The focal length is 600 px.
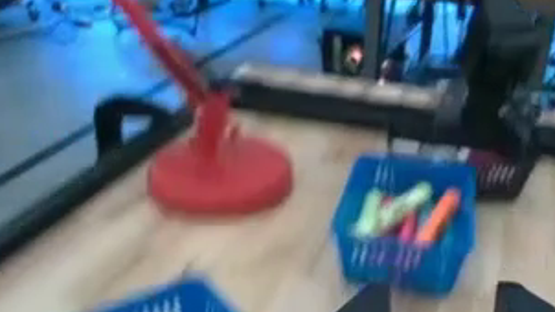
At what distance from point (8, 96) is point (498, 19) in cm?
303.2

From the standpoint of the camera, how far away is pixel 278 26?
417.8 centimetres

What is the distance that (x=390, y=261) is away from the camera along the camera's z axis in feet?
1.506

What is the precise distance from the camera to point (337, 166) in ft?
2.251

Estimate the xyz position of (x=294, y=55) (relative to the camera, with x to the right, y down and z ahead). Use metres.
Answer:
(0.119, -0.592, 3.661)

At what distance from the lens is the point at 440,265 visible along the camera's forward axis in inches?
17.66

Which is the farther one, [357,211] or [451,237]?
[357,211]

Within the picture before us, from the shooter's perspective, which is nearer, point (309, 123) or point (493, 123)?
point (493, 123)

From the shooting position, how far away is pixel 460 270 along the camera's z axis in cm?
49.8

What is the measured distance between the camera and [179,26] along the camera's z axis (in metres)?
4.183

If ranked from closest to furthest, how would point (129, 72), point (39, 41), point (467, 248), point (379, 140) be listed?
point (467, 248) < point (379, 140) < point (129, 72) < point (39, 41)

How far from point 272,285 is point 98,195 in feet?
0.756

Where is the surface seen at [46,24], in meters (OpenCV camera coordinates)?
(-1.454, -0.835, 4.277)

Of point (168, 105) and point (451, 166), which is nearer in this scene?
point (451, 166)

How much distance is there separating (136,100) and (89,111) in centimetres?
243.4

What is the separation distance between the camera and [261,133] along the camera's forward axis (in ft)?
2.525

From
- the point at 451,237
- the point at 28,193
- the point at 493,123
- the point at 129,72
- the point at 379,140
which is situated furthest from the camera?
the point at 129,72

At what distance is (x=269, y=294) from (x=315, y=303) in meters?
0.039

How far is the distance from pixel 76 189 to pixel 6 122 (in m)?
2.550

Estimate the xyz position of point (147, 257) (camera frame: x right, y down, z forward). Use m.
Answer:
(-0.108, 0.088, 0.532)

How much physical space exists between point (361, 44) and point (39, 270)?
7.364ft

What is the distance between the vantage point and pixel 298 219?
58.2 centimetres

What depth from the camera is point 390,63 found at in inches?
98.18
